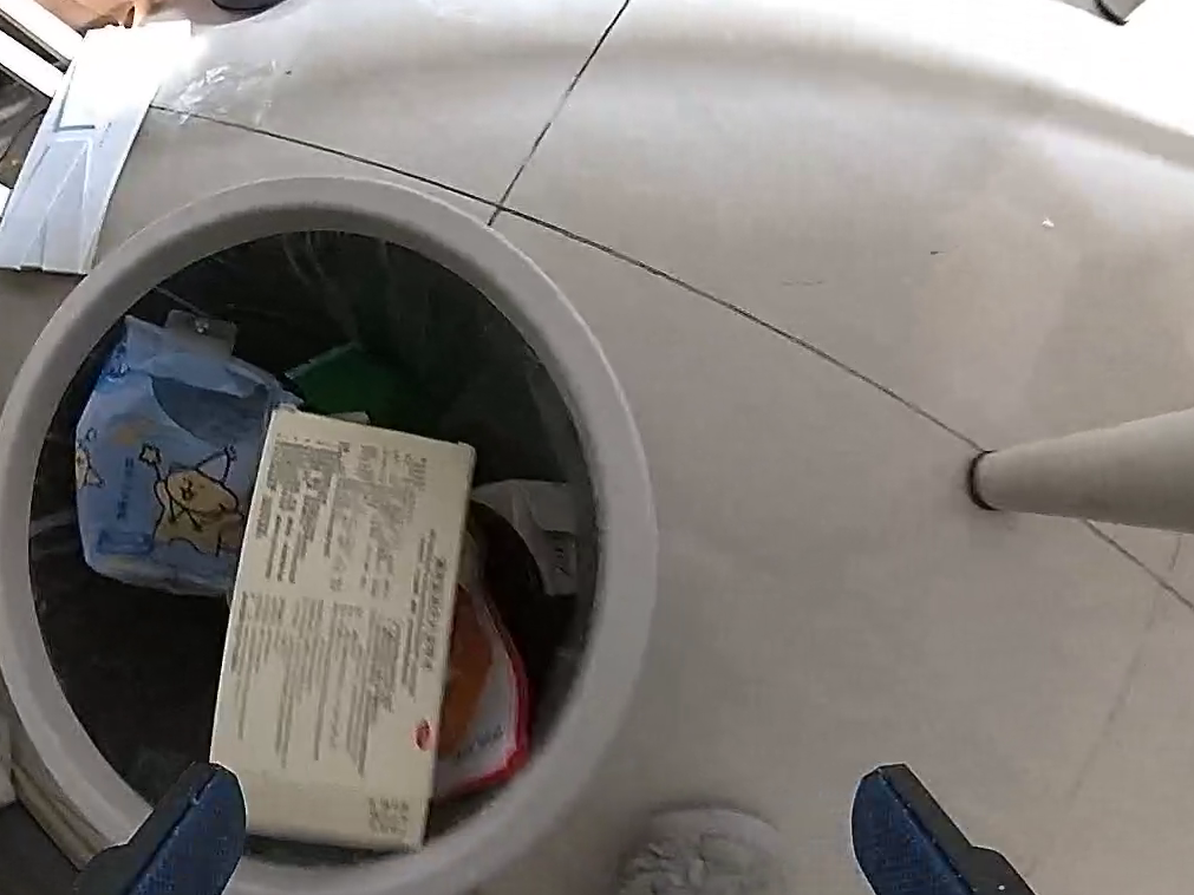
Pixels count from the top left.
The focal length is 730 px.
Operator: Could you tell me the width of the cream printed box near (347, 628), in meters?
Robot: about 0.068 meters
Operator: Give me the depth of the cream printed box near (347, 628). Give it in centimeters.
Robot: about 21.2 centimeters
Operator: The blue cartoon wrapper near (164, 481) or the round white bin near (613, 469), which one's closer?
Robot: the round white bin
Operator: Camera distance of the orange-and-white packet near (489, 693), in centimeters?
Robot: about 23.4 centimeters
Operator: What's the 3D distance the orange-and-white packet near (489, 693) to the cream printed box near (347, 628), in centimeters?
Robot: about 5.2 centimeters
